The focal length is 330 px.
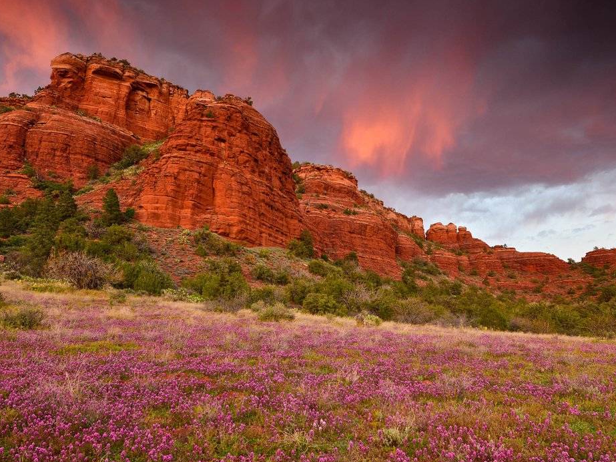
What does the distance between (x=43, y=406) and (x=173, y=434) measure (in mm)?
1863

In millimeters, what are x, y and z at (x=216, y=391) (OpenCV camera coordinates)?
(-1565, 2751, 5667)

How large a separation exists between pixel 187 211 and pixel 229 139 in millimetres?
16109

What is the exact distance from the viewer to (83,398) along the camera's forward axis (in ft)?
15.0

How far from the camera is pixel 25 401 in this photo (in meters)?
4.43

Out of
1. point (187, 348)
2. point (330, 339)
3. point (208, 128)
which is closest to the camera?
point (187, 348)

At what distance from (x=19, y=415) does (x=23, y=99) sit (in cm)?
10443

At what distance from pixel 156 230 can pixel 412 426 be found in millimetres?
46829

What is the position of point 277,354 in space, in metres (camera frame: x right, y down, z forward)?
(-0.78, 3.21, 8.61)

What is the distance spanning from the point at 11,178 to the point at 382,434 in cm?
7380

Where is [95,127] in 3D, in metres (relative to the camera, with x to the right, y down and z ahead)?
(-44.23, -21.37, 69.44)

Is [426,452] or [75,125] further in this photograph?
[75,125]

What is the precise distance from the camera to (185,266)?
37752 millimetres

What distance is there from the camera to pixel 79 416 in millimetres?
4121

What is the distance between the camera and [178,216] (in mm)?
48936

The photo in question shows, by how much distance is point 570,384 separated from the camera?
664 cm

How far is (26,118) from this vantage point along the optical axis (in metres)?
64.5

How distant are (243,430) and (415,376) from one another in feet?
14.5

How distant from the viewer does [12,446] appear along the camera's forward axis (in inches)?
137

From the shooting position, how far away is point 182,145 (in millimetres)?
53859

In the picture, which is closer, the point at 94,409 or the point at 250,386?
the point at 94,409

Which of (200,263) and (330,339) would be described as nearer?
(330,339)

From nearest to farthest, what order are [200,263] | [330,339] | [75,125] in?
[330,339]
[200,263]
[75,125]
